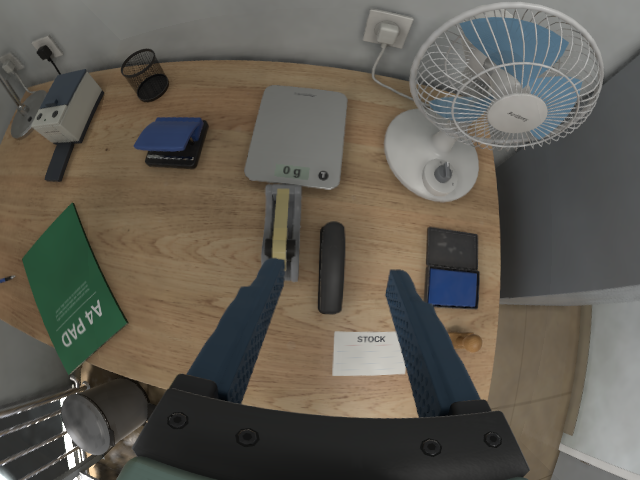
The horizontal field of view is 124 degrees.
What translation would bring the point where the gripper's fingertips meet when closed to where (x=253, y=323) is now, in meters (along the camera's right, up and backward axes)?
(-0.034, -0.009, 0.063)

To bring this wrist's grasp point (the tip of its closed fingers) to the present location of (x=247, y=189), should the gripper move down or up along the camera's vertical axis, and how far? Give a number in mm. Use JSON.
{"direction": "up", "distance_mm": 111}

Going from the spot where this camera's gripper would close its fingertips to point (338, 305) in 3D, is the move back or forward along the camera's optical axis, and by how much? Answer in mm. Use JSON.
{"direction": "forward", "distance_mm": 271}

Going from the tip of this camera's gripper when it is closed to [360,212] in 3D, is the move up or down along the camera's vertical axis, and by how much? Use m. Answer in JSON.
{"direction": "up", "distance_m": 0.070}

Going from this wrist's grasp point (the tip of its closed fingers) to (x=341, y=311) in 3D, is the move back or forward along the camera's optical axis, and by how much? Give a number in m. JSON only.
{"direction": "forward", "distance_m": 0.312}

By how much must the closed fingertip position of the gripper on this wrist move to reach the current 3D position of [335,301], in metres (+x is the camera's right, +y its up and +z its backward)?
(0.014, -0.071, -0.270)

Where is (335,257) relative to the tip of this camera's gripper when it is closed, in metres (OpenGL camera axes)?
(0.014, -0.005, -0.271)

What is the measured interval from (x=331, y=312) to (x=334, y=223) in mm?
135

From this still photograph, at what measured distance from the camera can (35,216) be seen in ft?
1.53

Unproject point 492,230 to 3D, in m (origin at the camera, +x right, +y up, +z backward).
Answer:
(0.349, 0.019, -0.529)

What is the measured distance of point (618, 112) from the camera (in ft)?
1.17

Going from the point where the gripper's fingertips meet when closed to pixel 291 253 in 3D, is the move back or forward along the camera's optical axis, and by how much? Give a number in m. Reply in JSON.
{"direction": "forward", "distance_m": 0.273}

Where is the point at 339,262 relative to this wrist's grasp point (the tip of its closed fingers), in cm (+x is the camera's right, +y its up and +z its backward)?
(2.0, -1.2, -27.1)

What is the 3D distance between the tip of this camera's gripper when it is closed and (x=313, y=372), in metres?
0.35

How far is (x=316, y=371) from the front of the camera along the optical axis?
1.495ft

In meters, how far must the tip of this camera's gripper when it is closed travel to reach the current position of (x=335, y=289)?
0.28

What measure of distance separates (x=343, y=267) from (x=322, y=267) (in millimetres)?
31

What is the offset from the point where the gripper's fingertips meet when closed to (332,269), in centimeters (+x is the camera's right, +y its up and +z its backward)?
(0.9, -2.2, -26.9)

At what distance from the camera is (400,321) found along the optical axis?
125mm

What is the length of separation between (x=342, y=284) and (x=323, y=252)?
0.06 metres
